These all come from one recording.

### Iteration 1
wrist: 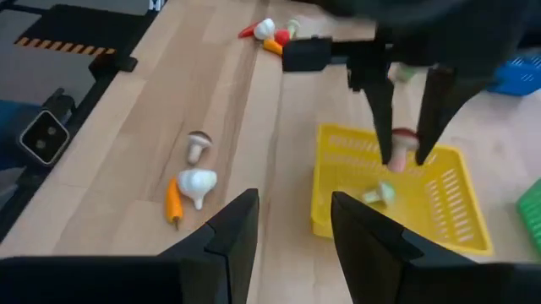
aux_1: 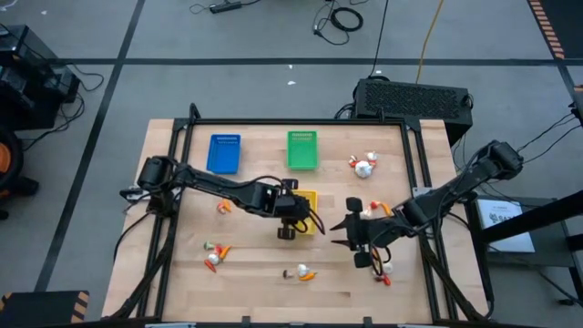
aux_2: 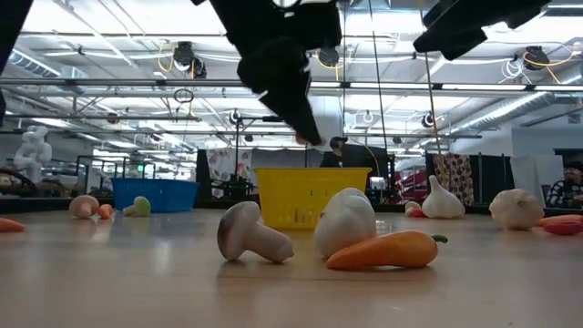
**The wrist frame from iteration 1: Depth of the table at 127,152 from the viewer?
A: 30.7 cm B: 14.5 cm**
A: 30.7 cm

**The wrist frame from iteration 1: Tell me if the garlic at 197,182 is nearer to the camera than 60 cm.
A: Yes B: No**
A: Yes


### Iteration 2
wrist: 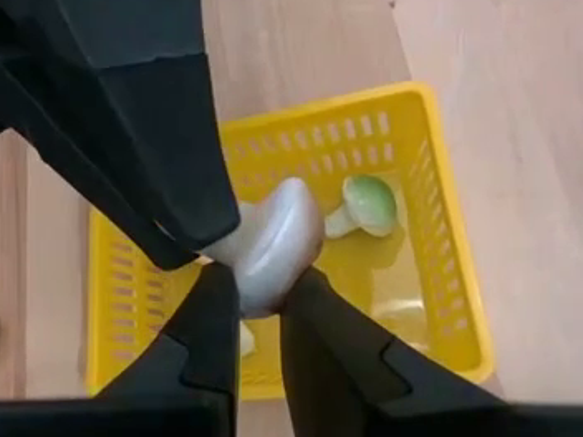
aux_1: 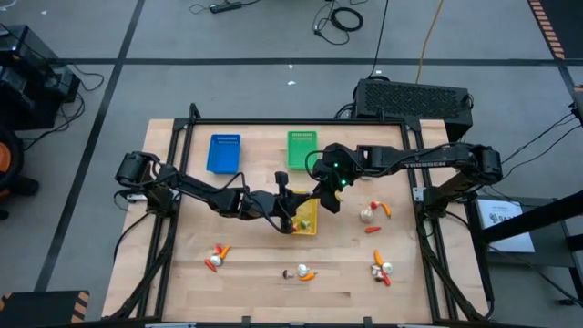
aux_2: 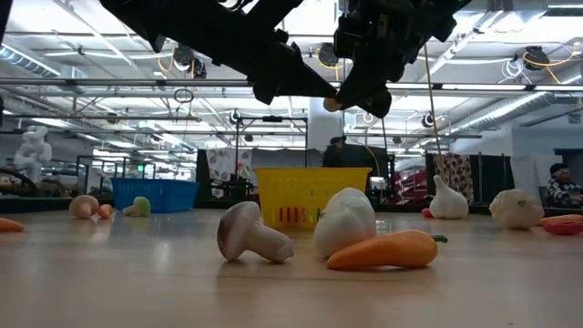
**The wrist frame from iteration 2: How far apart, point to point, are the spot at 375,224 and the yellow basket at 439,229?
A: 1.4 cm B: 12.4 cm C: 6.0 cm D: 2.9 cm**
D: 2.9 cm

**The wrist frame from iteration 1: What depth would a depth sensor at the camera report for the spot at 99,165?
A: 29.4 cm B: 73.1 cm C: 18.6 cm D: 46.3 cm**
A: 29.4 cm

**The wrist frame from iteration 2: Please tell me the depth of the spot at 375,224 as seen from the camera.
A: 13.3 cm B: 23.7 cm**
B: 23.7 cm

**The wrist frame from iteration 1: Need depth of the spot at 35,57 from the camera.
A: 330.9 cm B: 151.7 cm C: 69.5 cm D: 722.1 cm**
B: 151.7 cm

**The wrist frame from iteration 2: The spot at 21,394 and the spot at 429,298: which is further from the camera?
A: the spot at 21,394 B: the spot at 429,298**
A: the spot at 21,394

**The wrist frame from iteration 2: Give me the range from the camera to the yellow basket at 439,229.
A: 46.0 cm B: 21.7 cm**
B: 21.7 cm

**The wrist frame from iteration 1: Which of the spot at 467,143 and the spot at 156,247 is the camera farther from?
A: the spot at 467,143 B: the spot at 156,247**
A: the spot at 467,143

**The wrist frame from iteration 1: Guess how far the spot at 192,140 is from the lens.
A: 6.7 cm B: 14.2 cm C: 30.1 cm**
C: 30.1 cm

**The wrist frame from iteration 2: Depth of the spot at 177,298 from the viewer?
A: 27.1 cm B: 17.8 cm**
A: 27.1 cm

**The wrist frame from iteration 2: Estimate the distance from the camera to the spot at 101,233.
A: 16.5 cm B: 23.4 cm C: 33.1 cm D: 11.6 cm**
B: 23.4 cm

